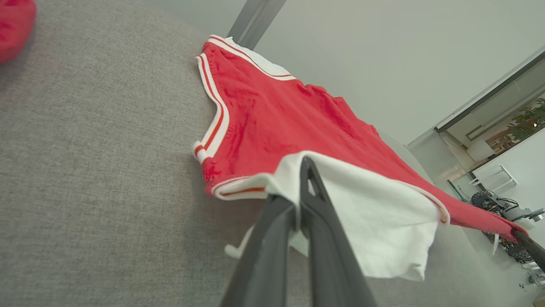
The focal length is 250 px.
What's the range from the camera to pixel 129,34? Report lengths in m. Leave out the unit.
0.250
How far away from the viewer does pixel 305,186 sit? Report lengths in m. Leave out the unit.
0.084
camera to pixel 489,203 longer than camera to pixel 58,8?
Yes
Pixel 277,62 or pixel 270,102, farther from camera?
pixel 277,62
